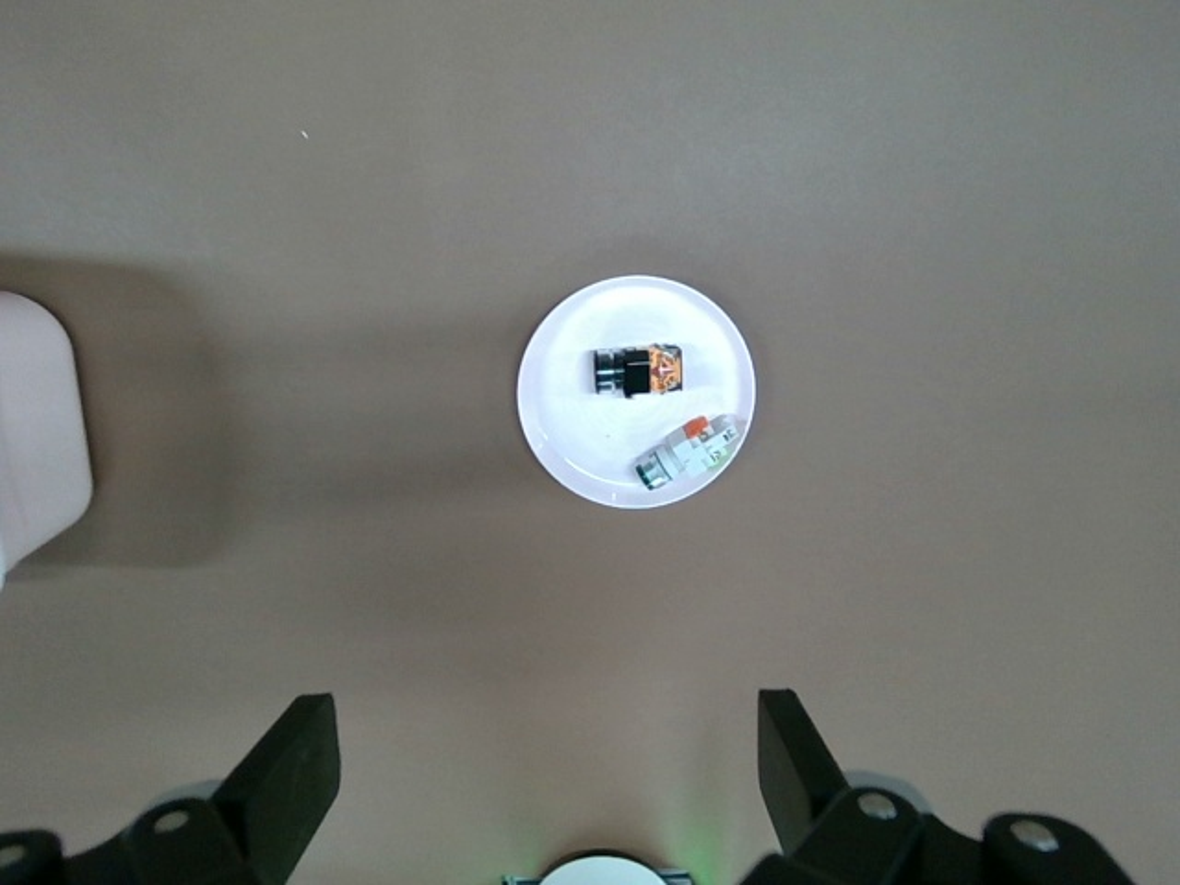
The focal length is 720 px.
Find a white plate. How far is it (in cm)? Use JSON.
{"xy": [587, 437], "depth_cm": 57.9}
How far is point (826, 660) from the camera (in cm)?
63.6
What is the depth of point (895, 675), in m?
0.64
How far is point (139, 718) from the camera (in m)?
0.66
